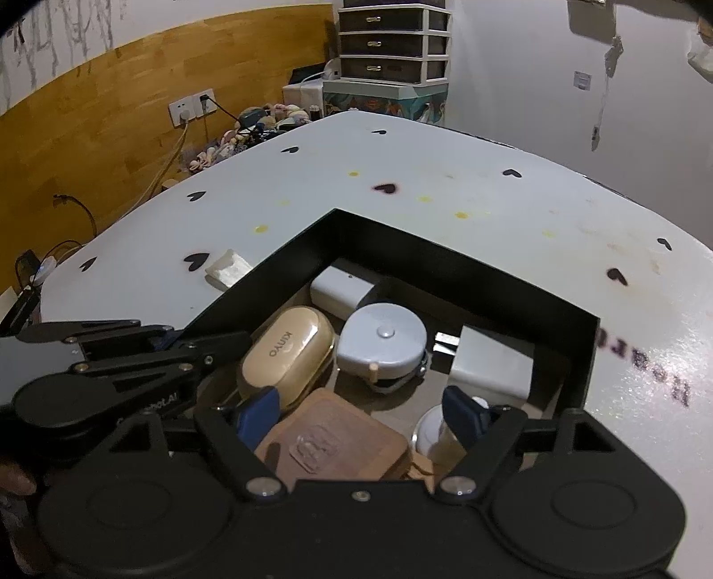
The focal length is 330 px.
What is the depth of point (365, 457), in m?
0.149
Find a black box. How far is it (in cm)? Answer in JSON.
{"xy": [513, 285], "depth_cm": 18.8}
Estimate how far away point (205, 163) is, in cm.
91.6
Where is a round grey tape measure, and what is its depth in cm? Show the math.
Location: (382, 343)
Edge pixels: (346, 322), (424, 371)
Apparent size = √((424 - 346)² + (371 - 322)²) = 92 px
Actual size ≈ 6.1 cm
Depth = focal length · actual size / apparent size = 330 · 6.1 / 92 = 21.9 cm
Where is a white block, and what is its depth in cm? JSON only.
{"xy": [490, 363], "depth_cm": 19.0}
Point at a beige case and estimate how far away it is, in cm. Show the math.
Location: (288, 352)
Edge pixels: (258, 338), (315, 379)
Apparent size = √((315 - 258)² + (379 - 338)²) = 70 px
Actual size ≈ 4.3 cm
Depth = focal length · actual size / apparent size = 330 · 4.3 / 70 = 20.3 cm
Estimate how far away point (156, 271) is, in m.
0.308
